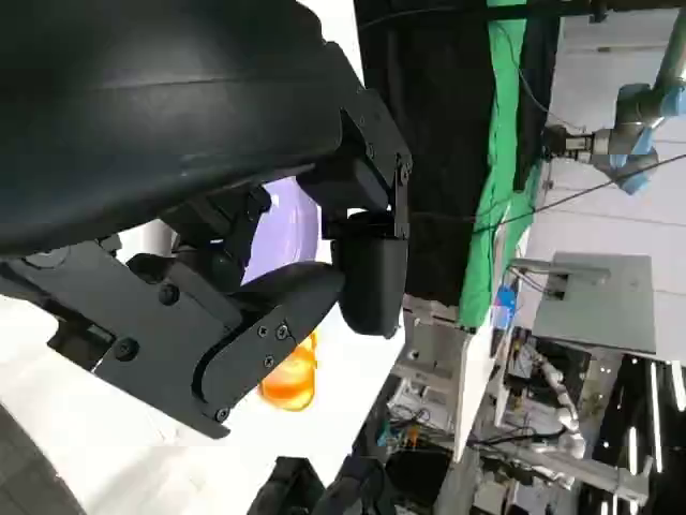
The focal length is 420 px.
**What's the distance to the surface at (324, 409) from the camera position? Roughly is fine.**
612 mm.

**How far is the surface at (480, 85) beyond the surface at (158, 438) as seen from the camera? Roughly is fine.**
512 mm.

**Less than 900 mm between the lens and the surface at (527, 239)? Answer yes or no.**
No.

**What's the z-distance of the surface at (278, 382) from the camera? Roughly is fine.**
468 mm.

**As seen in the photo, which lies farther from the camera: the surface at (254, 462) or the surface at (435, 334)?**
The surface at (435, 334).

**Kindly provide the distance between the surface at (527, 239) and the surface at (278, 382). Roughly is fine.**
1951 mm.

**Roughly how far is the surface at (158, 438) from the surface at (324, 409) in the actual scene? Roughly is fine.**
294 mm.

